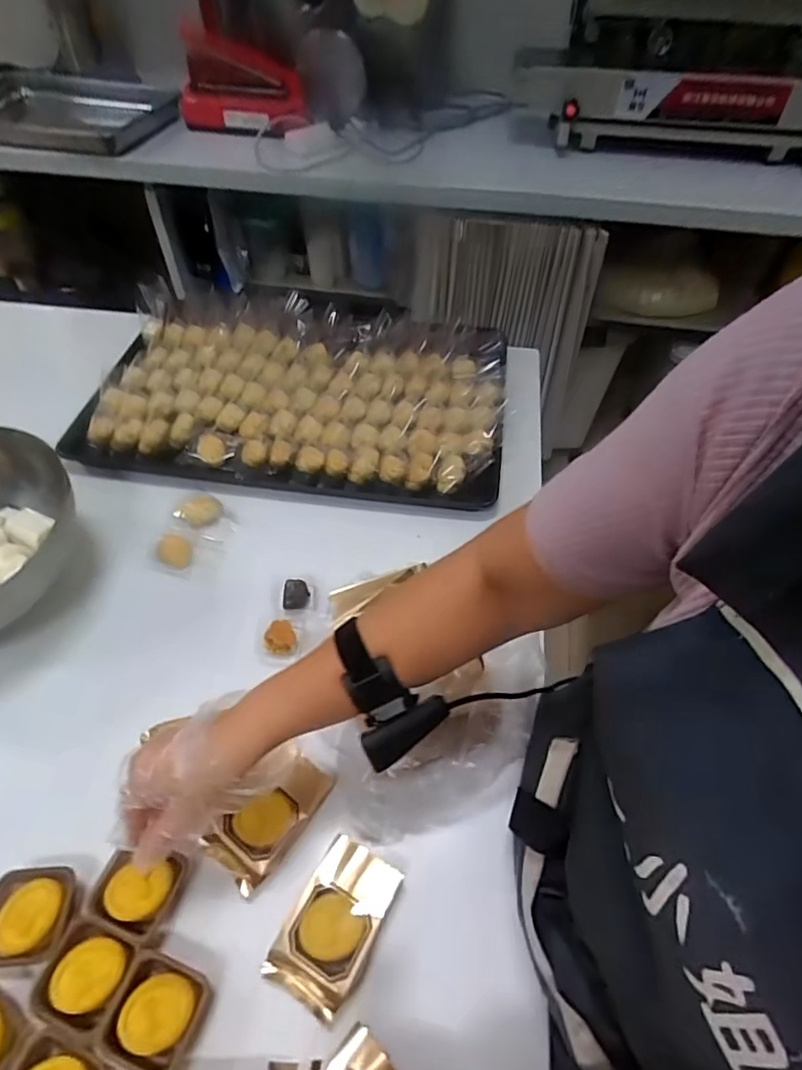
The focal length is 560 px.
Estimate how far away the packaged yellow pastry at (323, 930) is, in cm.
45.1
